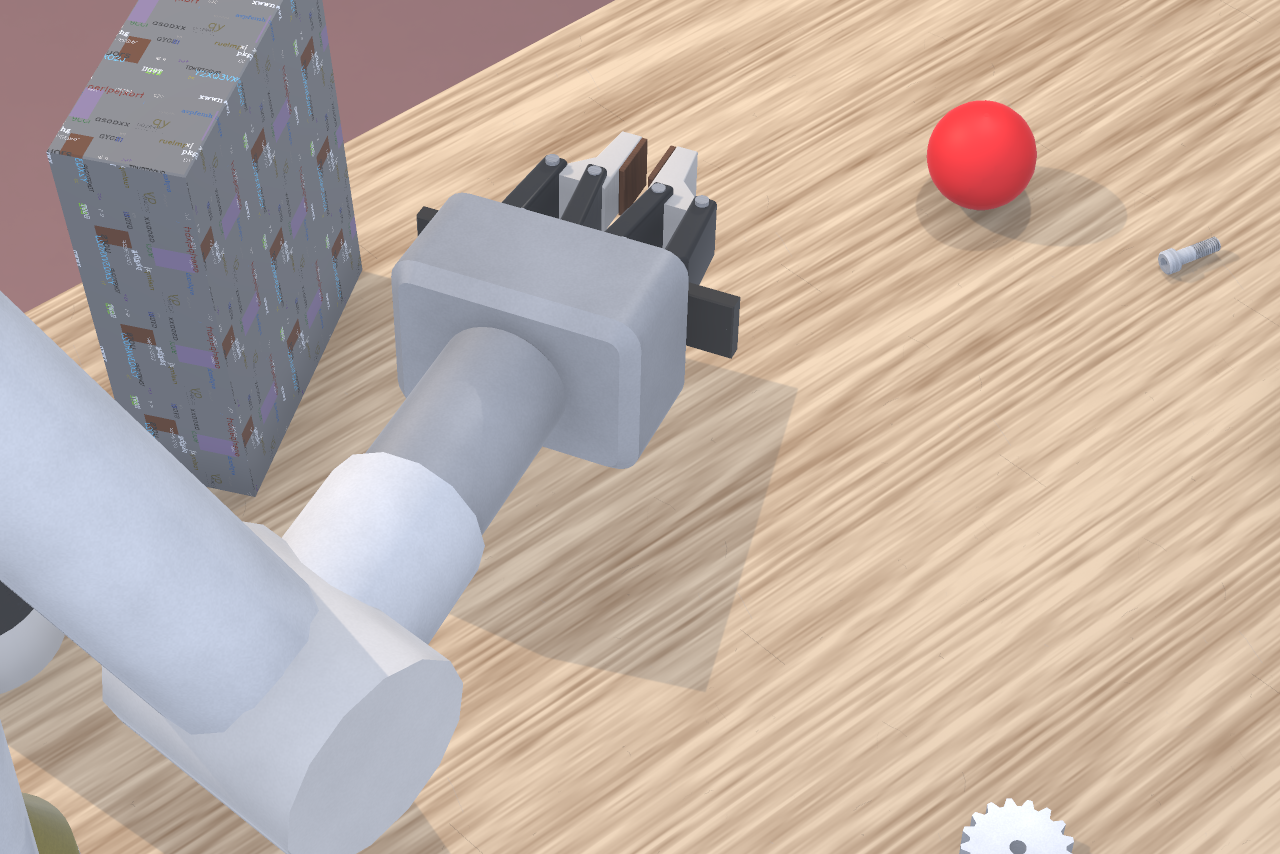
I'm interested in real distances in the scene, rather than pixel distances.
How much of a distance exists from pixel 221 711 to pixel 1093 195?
31.43 inches

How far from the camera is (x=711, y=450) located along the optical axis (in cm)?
120.4

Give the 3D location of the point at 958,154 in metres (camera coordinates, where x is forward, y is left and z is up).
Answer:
(1.267, -0.162, 0.139)

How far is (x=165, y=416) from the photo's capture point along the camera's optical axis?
3.801 ft

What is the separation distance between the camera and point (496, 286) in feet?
2.392

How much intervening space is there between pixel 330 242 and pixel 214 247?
0.156 meters

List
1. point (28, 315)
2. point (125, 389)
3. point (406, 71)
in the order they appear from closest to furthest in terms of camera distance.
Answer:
point (125, 389) < point (28, 315) < point (406, 71)

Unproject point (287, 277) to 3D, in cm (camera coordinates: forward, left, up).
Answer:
(117.3, 16.6, 7.1)

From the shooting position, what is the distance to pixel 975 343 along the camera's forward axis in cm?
124.5

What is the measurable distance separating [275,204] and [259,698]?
552 mm

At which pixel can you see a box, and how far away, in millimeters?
(212, 222), 1065 millimeters

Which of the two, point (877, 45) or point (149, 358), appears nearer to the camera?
point (149, 358)

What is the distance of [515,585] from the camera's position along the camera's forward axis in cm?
115.4

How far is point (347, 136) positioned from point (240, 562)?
195.9 centimetres

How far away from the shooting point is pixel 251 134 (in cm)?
109.0

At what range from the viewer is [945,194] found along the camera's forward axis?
1288mm

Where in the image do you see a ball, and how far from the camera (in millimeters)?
[981,155], 1263 millimeters

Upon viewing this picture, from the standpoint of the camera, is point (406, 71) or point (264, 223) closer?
point (264, 223)

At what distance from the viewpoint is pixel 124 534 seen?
1.886ft
